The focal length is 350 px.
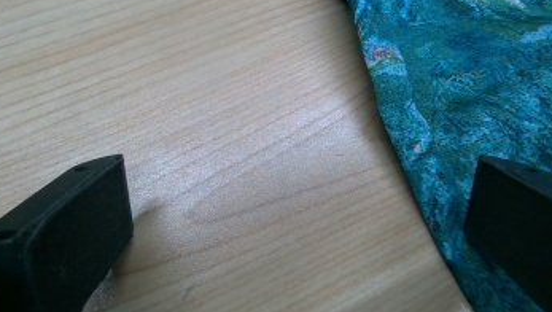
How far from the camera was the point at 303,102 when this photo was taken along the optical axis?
0.116 meters

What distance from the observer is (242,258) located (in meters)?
0.093

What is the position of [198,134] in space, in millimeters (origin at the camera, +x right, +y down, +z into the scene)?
(-25, -7, 109)

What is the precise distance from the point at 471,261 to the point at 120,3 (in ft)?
0.487

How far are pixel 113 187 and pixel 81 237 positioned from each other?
1.4 centimetres

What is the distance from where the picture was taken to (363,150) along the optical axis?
109mm

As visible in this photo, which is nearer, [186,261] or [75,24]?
[186,261]

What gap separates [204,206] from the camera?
0.099 metres

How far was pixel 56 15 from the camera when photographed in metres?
0.129

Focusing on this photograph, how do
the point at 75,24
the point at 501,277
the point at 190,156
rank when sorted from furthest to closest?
the point at 75,24
the point at 190,156
the point at 501,277

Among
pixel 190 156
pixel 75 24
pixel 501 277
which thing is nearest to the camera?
pixel 501 277

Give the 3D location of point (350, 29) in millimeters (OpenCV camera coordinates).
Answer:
(28, -48, 131)

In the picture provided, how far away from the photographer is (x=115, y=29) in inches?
4.98

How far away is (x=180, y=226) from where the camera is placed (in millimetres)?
96

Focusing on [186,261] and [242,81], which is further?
[242,81]

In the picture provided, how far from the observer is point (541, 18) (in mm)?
130

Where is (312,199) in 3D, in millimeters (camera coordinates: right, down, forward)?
(11, 13, 101)

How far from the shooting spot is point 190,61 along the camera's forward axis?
0.398ft

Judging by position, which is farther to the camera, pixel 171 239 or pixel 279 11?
pixel 279 11

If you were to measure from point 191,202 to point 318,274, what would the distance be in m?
0.040

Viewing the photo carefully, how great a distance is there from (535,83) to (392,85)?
0.159 feet

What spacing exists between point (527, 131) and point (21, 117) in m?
0.161
